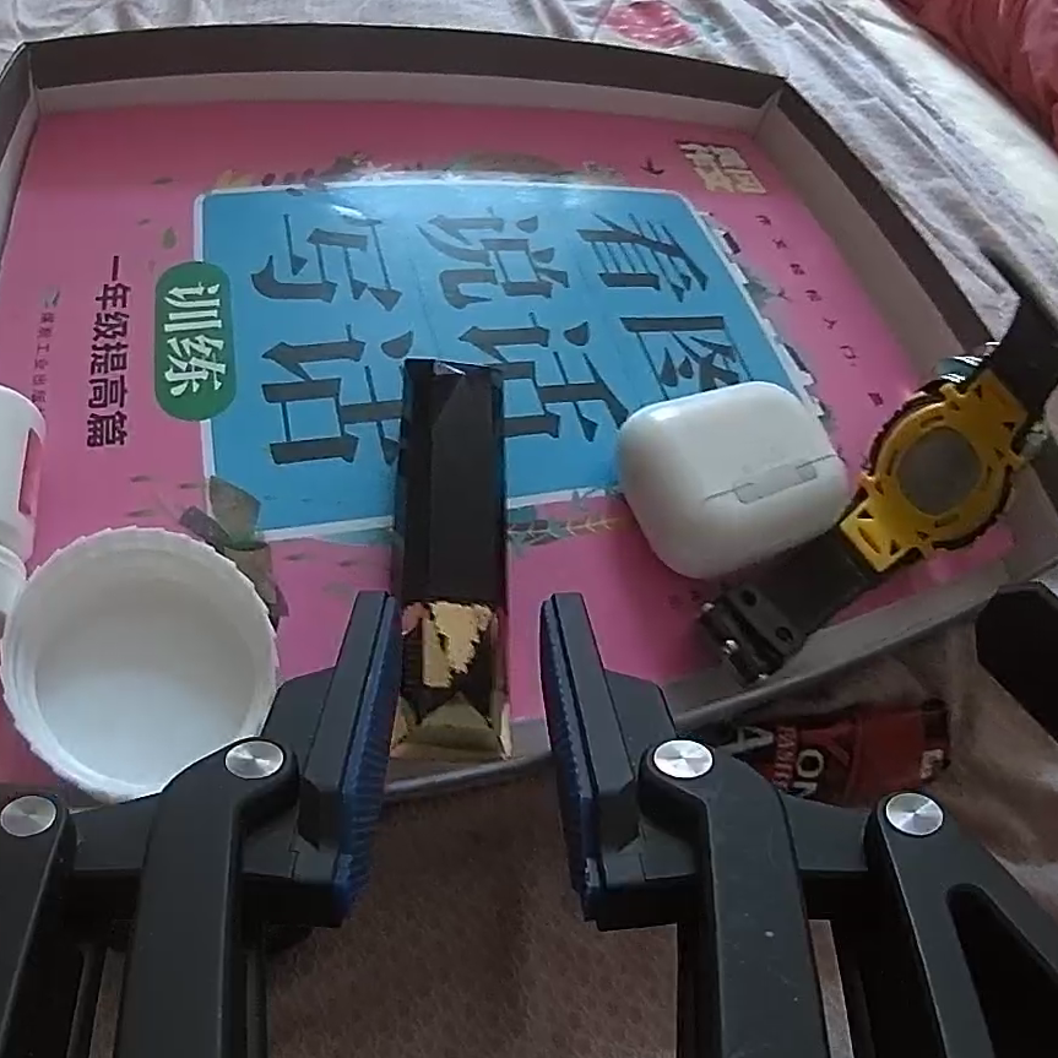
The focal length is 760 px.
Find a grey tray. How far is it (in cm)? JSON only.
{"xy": [405, 52], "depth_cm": 24.2}
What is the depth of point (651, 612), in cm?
16.0
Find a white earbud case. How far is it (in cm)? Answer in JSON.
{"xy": [723, 481], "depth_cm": 15.9}
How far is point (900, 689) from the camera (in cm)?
16.6
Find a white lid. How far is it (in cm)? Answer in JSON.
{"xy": [141, 671], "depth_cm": 11.7}
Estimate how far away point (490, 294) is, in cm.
20.5
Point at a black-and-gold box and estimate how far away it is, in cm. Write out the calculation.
Position in the image: (450, 511)
Opposite edges: (394, 559), (506, 559)
Apparent size = 506 − 394 = 112 px
Actual size ≈ 2.1 cm
Depth = focal length × actual size / apparent size = 760 × 2.1 / 112 = 14.2 cm
